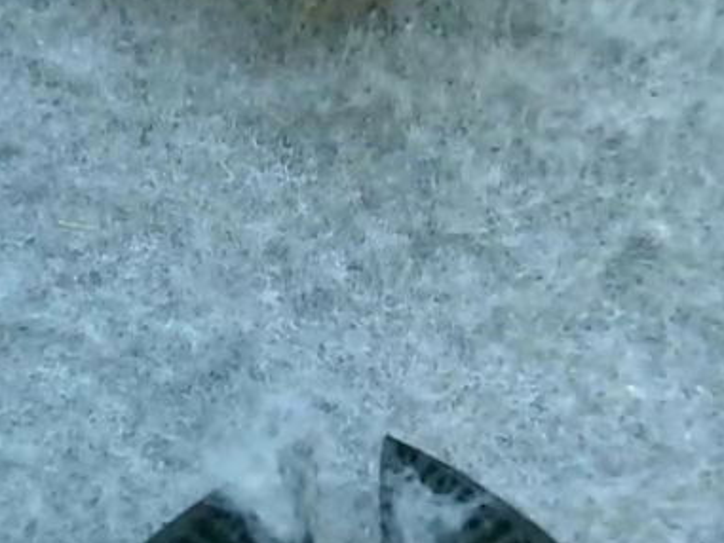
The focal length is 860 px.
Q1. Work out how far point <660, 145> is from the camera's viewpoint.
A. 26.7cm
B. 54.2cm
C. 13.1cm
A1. C

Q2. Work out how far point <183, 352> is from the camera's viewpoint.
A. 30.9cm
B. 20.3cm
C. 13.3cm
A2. C

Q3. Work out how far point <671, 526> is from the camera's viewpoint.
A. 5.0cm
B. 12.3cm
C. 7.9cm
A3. B

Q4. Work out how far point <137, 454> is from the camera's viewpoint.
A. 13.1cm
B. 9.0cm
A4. A

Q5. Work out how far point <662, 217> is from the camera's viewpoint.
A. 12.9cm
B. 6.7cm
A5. A

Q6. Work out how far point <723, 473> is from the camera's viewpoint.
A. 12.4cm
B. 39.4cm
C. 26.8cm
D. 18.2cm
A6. A

